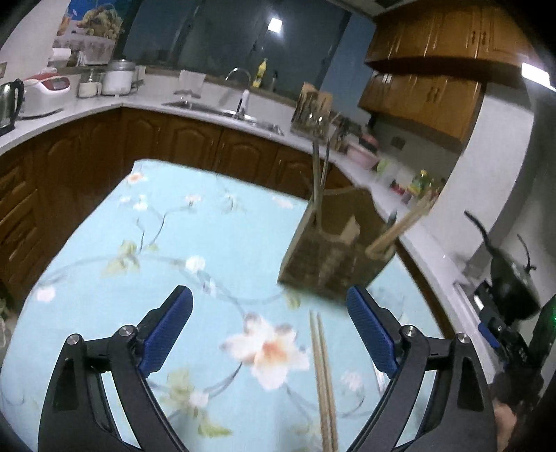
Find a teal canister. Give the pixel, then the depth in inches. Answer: I don't see any teal canister in this image.
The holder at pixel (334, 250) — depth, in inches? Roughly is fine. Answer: Looking through the camera, the holder at pixel (334, 250) is about 11 inches away.
